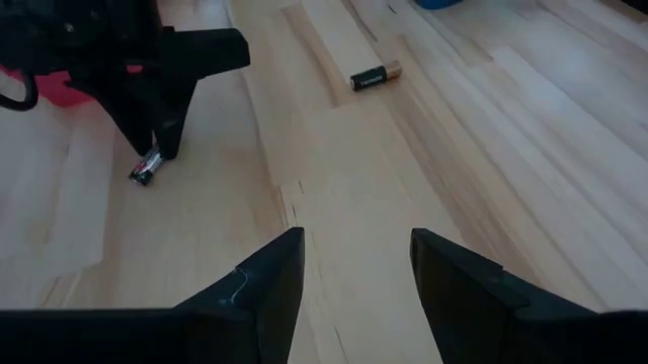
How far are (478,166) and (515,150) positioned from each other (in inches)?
1.31

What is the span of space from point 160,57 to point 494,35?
0.309 meters

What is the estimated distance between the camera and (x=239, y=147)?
0.291 meters

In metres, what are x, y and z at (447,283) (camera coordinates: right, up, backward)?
(0.029, -0.024, -0.080)

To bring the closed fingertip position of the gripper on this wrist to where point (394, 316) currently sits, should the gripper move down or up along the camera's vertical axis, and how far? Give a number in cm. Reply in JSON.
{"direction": "down", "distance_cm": 6.1}

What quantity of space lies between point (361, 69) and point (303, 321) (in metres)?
0.240

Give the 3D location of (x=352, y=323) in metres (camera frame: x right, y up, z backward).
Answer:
(0.015, -0.084, -0.198)

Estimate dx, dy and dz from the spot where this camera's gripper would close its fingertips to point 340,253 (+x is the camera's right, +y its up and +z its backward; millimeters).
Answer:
(-1, -28, -115)

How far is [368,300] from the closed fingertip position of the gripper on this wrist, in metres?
0.110

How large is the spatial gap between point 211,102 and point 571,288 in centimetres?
33.0

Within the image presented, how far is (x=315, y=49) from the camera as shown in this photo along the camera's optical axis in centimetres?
35.7

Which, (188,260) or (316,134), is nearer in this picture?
(188,260)

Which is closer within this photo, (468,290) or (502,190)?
(468,290)

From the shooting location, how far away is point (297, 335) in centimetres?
19.9

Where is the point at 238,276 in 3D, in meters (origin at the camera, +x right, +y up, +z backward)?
(-0.019, -0.019, -0.069)

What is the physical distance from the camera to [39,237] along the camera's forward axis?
0.876 feet

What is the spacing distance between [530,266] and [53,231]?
359 millimetres

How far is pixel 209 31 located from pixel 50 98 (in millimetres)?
237

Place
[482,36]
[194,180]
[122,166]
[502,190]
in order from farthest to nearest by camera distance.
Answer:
[482,36] → [122,166] → [194,180] → [502,190]

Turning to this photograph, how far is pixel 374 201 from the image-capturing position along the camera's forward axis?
242 mm

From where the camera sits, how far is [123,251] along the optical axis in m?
0.248

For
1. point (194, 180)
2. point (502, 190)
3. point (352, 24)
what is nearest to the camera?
point (502, 190)

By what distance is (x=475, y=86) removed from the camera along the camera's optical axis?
293 mm

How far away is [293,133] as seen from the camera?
291mm

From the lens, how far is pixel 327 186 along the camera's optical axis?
10.05 inches

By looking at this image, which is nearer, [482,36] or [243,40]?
[243,40]

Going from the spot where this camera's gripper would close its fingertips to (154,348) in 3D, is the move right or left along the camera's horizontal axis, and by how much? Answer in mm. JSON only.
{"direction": "left", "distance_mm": 29}
